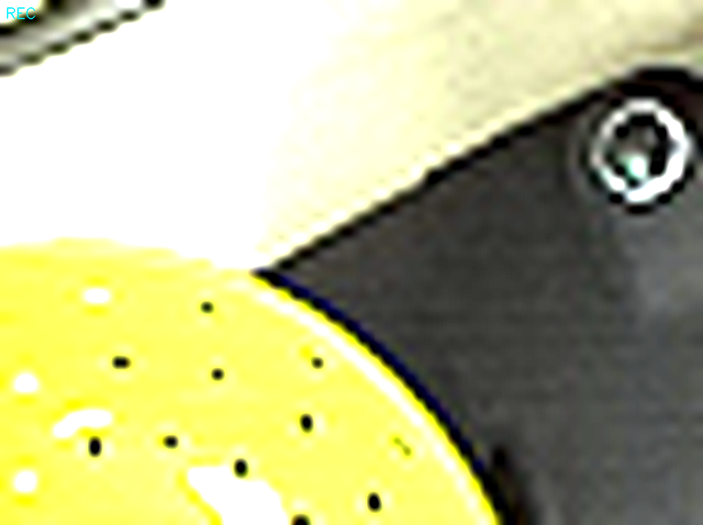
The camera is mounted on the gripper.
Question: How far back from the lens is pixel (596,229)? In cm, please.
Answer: Roughly 59.8 centimetres.

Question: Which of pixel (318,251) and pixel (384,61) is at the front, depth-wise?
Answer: Should be pixel (318,251).

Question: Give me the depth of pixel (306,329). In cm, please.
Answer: Pixel (306,329) sits about 15.6 centimetres away.

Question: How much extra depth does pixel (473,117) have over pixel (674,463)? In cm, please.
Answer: I'd say 40.0 centimetres.

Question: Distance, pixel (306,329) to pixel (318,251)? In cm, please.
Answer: I get 64.6 centimetres.

